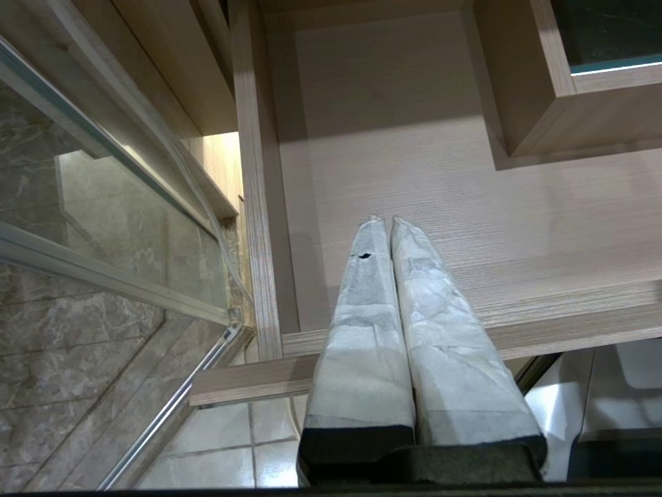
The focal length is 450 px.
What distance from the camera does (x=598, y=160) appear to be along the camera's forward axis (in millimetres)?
453

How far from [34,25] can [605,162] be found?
50.0 cm

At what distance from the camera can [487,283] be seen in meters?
0.42

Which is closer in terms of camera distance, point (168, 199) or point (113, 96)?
point (113, 96)

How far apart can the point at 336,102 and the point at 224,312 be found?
318 mm

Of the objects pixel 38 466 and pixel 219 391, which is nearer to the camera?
pixel 219 391

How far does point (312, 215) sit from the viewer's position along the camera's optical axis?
0.45 m

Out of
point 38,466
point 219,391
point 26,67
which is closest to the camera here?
point 219,391

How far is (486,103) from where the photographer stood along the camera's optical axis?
475 mm

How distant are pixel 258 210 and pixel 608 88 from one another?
0.955 ft

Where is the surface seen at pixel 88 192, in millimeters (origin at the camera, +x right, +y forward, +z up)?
(-177, 334, 41)

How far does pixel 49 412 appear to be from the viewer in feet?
2.08

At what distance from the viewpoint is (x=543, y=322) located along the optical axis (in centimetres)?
27.5

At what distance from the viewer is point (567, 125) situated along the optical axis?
1.301 feet

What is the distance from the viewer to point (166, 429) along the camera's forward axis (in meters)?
0.62

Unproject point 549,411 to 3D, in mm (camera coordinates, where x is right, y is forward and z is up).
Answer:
(207, 409, -154)

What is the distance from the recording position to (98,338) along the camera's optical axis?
660mm

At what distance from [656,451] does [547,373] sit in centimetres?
11.8

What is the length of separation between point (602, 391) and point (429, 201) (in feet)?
0.81

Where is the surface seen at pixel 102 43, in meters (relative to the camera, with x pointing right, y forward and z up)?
(-0.160, 0.321, 0.143)

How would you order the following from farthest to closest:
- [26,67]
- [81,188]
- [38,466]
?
[38,466]
[81,188]
[26,67]

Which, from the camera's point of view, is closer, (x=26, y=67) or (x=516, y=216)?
(x=26, y=67)

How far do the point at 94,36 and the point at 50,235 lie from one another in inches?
5.54
